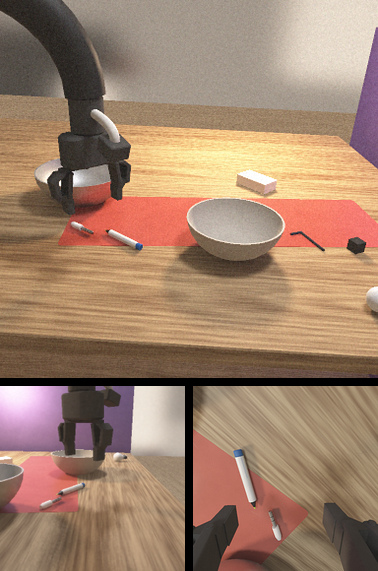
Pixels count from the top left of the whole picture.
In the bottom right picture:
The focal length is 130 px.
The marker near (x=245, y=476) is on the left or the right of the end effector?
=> left
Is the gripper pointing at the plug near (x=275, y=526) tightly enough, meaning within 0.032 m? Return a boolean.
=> false
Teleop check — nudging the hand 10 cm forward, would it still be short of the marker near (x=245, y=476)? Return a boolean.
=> false
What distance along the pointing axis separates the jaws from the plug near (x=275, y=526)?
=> 0.075 m
